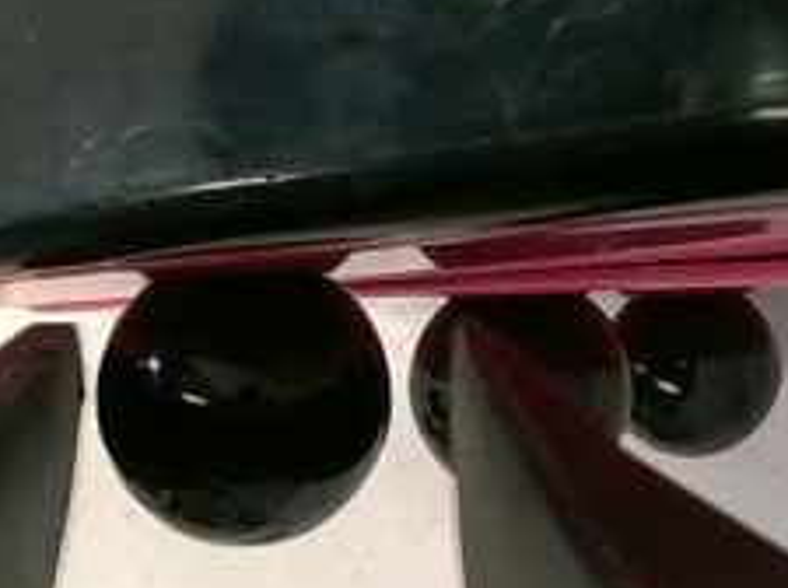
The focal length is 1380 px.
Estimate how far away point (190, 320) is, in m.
0.138
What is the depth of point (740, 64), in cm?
8.2
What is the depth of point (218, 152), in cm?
10.6
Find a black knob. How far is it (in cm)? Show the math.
Pixel: (239, 383)
Edge pixels: (99, 411), (386, 411)
Size in the image = 386 - 99 = 287 px
Physical size ≈ 3.0 cm
Depth = focal length × physical size / size in the image = 1380 × 3.0 / 287 = 14.4 cm
